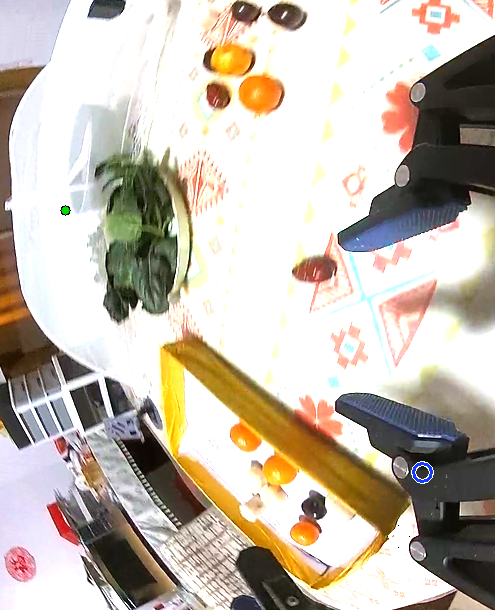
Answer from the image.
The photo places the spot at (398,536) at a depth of 19.4 cm.
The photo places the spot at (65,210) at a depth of 46.0 cm.
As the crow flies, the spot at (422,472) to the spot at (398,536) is 23.8 cm.
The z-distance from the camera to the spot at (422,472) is 5.9 cm.
